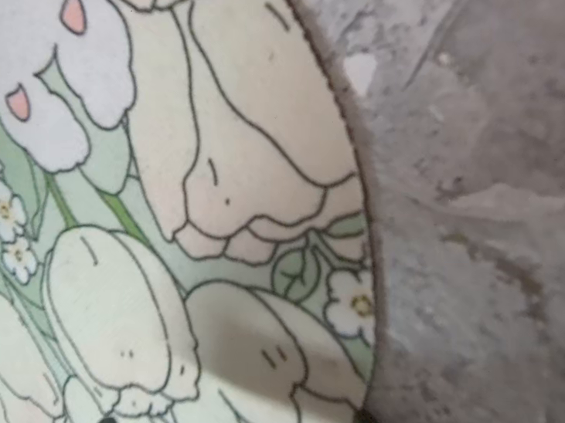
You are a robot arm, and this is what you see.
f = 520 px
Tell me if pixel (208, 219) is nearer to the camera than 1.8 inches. No.
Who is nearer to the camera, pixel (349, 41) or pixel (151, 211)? Pixel (349, 41).
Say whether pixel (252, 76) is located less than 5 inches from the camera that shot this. Yes.
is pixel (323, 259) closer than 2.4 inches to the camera No.
